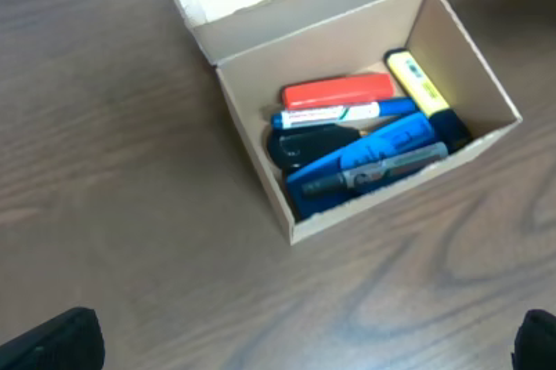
Operator: What advance is still needed to bring the fingertips level with the blue-capped marker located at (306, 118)?
Robot: The gripper's remaining advance to be level with the blue-capped marker is 30.8 centimeters.
Operator: Left or right of the claw is the yellow highlighter located at (404, 68)?
Robot: To center on the yellow highlighter located at (404, 68), the arm must translate right.
Operator: How far is it, along the gripper's heading, from the fingertips to the yellow highlighter located at (404, 68)?
Robot: The along-axis distance from the fingertips to the yellow highlighter located at (404, 68) works out to 35.7 centimeters.
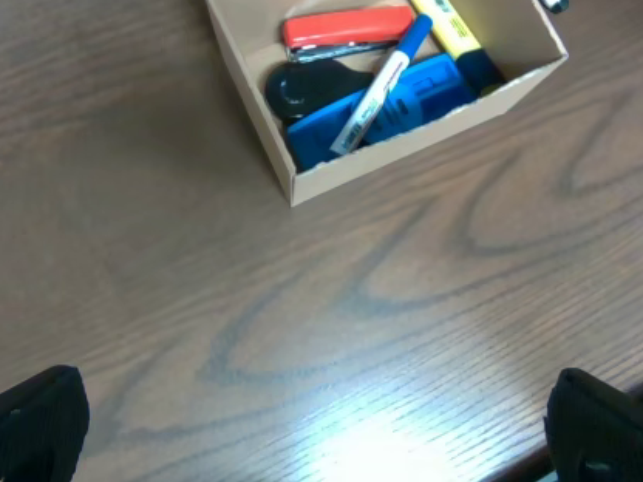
Operator: What advance is still needed to bring the fingertips level with the yellow highlighter?
Robot: The gripper's remaining advance to be level with the yellow highlighter is 34.1 centimeters.
Operator: Left or right of the claw is the yellow highlighter?
Robot: To center on the yellow highlighter, the arm must translate right.
Operator: How far is it, along the gripper's heading, from the fingertips to the blue-capped marker?
Robot: The along-axis distance from the fingertips to the blue-capped marker works out to 29.4 centimeters.
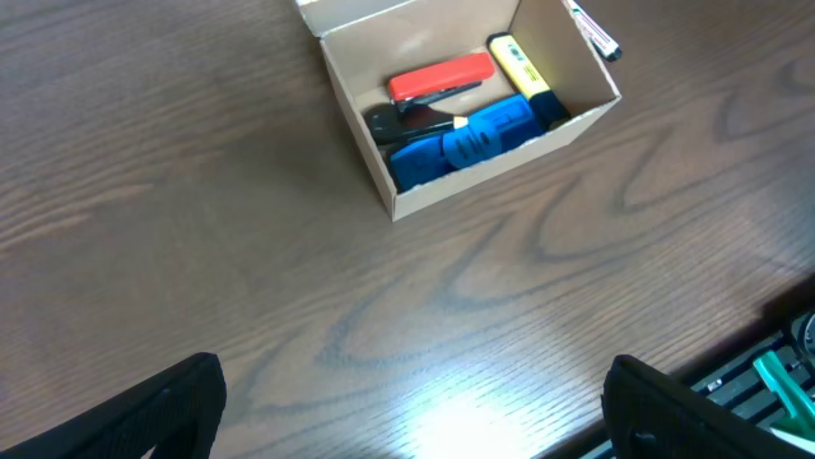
Operator: What advance is still needed to bring the fingertips level with the yellow highlighter?
Robot: The gripper's remaining advance to be level with the yellow highlighter is 34.5 centimeters.
Operator: Left or right of the claw is the yellow highlighter?
Robot: To center on the yellow highlighter, the arm must translate right.
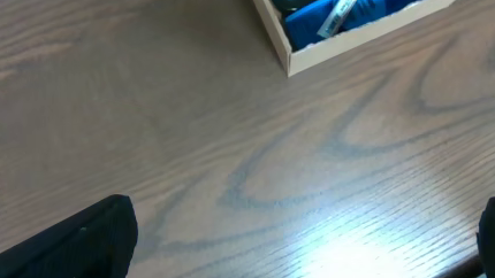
Operator: What advance is still needed to bring the fingertips level with the white pen?
Robot: The gripper's remaining advance to be level with the white pen is 28.9 centimeters.
Operator: Left or right of the claw is the white pen?
Robot: To center on the white pen, the arm must translate right.
